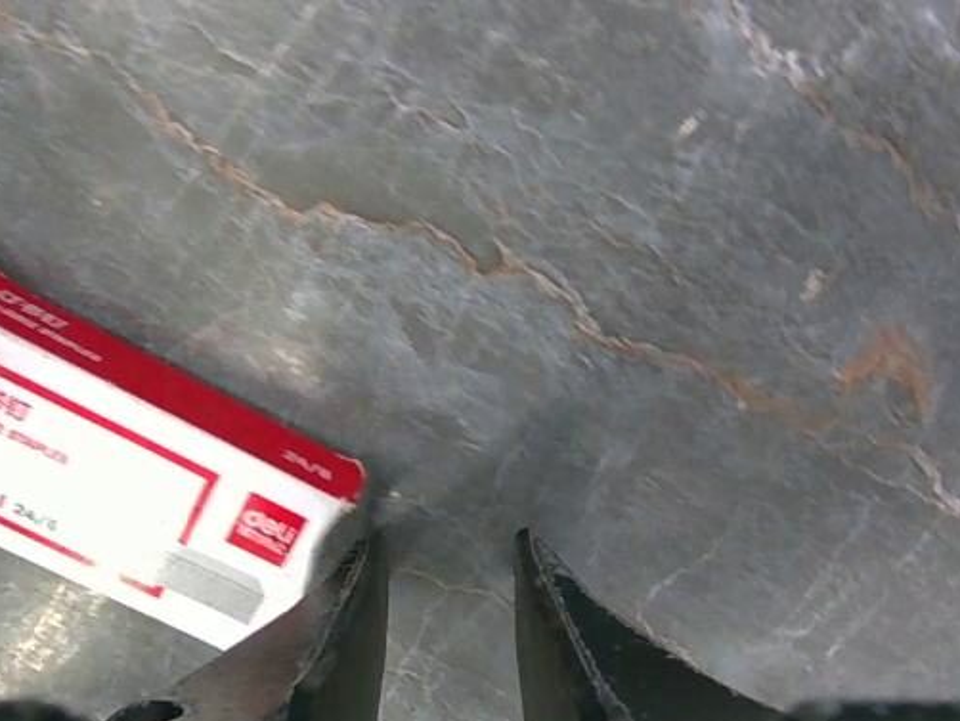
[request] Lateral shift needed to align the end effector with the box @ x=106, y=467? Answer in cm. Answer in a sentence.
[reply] Measured sideways from the fingers, the position of the box @ x=106, y=467 is 5.2 centimeters to the left.
